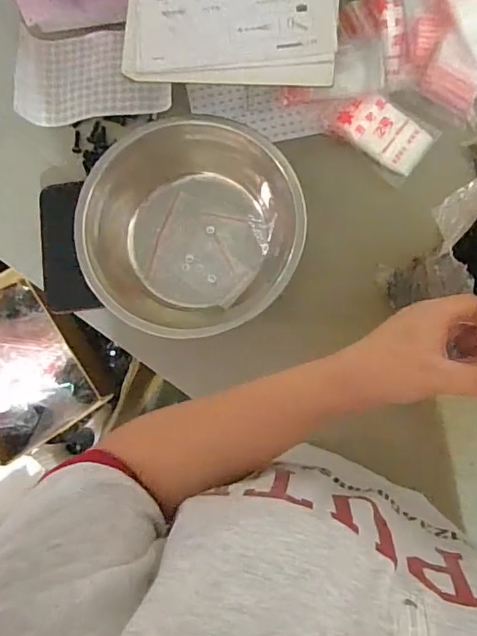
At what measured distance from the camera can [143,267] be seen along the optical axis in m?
0.622

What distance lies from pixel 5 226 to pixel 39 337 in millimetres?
380

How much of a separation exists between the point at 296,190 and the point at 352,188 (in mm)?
112

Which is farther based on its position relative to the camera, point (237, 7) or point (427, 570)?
point (237, 7)

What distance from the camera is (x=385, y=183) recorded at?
61.2 cm

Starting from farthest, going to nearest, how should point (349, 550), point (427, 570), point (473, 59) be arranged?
point (473, 59)
point (427, 570)
point (349, 550)

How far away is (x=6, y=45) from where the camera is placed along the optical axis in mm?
667

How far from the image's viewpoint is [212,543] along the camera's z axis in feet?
0.847

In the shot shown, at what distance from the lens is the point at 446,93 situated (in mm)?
619

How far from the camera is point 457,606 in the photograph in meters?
0.278

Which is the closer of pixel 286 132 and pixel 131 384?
pixel 286 132

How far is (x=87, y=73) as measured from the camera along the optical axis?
0.666m

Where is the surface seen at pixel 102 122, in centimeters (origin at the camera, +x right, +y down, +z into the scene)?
(-17.8, -25.7, 65.7)

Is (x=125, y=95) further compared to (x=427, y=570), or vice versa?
(x=125, y=95)

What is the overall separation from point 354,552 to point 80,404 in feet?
2.720

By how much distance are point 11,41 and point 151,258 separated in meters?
0.354

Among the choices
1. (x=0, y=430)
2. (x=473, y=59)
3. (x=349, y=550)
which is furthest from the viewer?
(x=0, y=430)

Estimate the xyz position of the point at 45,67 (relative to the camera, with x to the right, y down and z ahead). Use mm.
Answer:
(-256, -333, 666)

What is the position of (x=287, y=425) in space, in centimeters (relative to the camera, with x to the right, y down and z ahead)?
(3.5, 7.7, 36.0)

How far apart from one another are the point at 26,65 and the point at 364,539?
26.60 inches

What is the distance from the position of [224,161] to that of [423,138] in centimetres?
24.9

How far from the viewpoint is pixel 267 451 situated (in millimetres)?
361

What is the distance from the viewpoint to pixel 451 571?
12.62 inches
